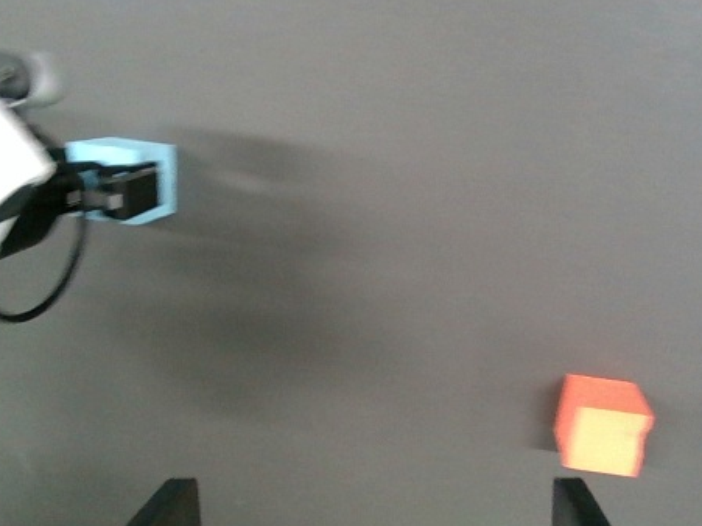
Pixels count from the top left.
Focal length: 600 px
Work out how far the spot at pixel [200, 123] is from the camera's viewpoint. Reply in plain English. Depth: 21.3 in.
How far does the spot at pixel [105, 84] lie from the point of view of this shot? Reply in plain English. Around 21.5 in.
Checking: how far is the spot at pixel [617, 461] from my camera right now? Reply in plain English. The spot at pixel [617, 461] sits about 19.8 in away.
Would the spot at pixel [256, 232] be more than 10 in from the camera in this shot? Yes
